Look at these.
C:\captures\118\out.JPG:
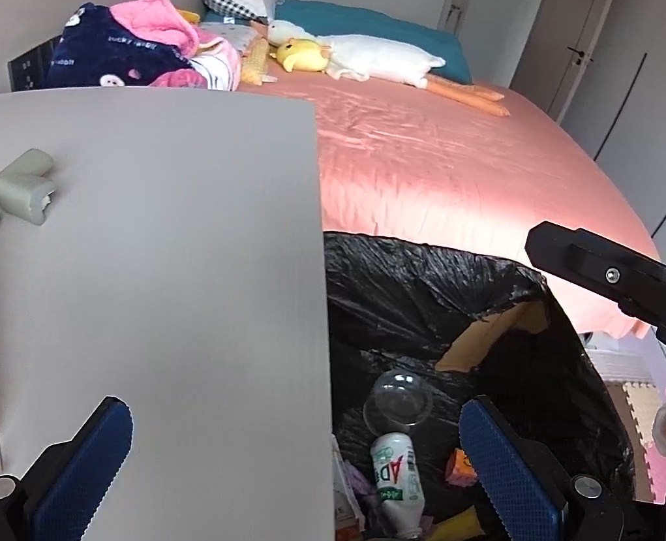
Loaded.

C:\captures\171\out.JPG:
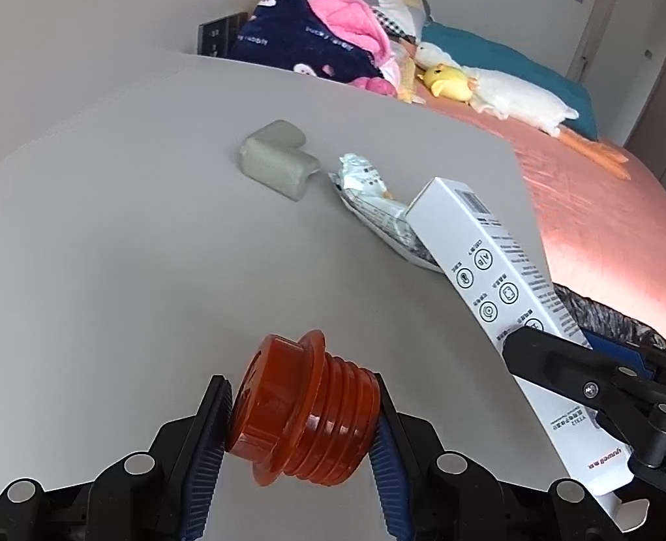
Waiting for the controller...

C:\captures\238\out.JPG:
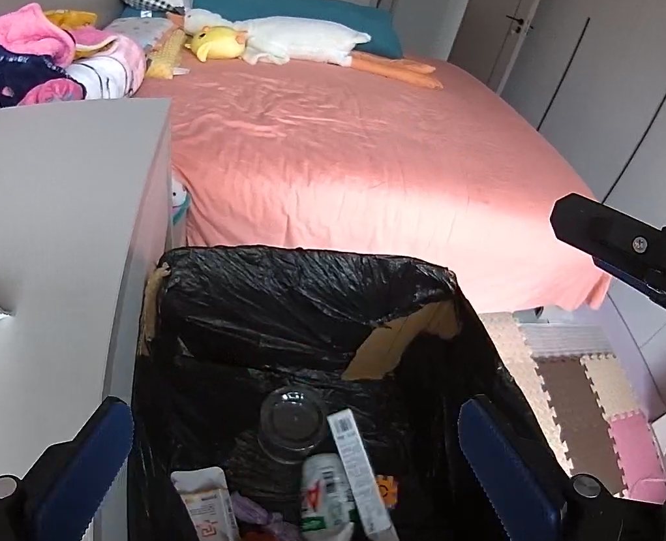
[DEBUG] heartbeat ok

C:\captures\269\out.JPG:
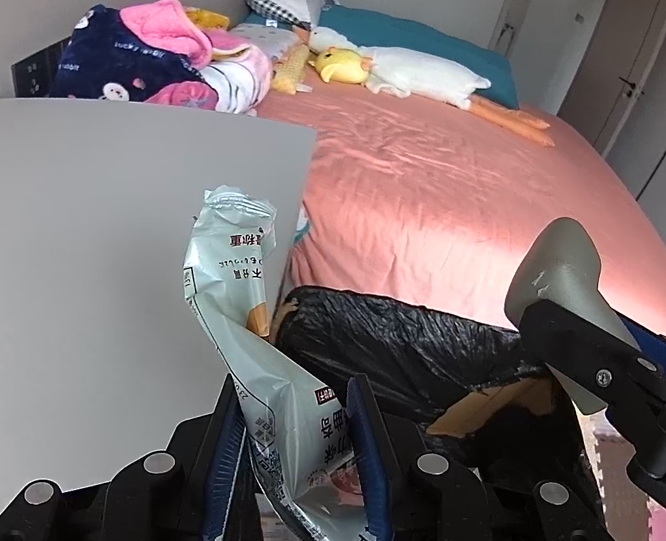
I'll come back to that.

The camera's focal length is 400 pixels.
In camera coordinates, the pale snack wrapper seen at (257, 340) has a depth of 101 mm.
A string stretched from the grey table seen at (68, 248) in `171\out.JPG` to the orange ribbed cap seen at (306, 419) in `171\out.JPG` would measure 216 mm.
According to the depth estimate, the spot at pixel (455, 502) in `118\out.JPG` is 435 mm from the camera.
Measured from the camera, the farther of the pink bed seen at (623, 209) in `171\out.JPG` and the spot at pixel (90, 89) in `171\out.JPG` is the pink bed seen at (623, 209) in `171\out.JPG`.
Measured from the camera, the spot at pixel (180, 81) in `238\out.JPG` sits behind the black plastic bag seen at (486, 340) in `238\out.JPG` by 725 mm.
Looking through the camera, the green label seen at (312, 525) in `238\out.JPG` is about 368 mm away.
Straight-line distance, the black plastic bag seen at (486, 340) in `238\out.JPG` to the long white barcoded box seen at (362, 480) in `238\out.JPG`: 194 mm.
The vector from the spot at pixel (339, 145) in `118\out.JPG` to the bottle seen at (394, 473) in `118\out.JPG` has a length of 832 mm.
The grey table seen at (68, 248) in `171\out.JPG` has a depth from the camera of 218 mm.
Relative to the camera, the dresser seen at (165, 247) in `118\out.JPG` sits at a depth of 259 mm.
